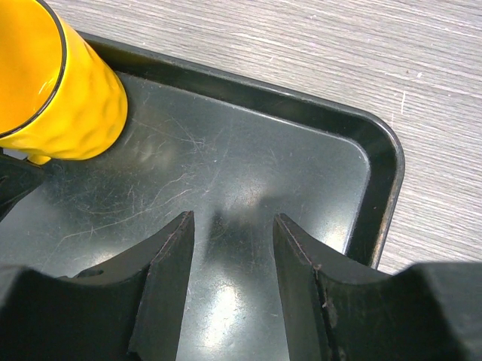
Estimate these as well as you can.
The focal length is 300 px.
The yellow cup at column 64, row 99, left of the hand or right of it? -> Left
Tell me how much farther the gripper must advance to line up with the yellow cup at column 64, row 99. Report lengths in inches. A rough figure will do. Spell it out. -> Two inches
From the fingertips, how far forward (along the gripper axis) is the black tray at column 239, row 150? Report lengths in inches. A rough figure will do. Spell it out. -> Three inches
